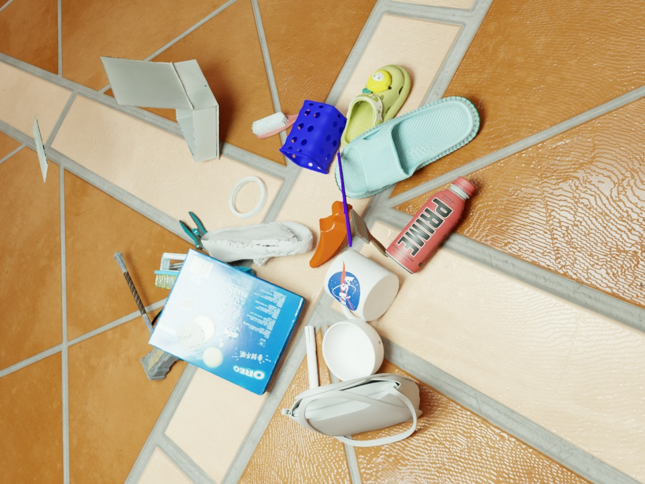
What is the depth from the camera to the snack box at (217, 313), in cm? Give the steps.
Opposite edges: (168, 296), (284, 349)
Physical size across the line of sight ≈ 23.9 cm
Size in the image = √((284 - 168)² + (349 - 296)²) = 128 px
Focal length ≈ 620 px
Distance = focal length · physical size / size in the image = 620 · 23.9 / 128 = 115.8 cm
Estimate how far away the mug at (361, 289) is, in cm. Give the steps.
Opposite edges: (328, 268), (390, 306)
Physical size across the line of sight ≈ 12.5 cm
Size in the image = √((390 - 328)² + (306 - 268)²) = 73 px
Distance = focal length · physical size / size in the image = 620 · 12.5 / 73 = 106.2 cm
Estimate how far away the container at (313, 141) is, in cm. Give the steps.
Opposite edges: (328, 104), (301, 166)
Physical size across the line of sight ≈ 13.4 cm
Size in the image = √((328 - 301)² + (166 - 104)²) = 68 px
Distance = focal length · physical size / size in the image = 620 · 13.4 / 68 = 122.2 cm
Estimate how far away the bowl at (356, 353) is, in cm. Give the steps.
Opposite edges: (322, 350), (383, 350)
Physical size across the line of sight ≈ 10.4 cm
Size in the image = 383 - 322 = 61 px
Distance = focal length · physical size / size in the image = 620 · 10.4 / 61 = 105.7 cm
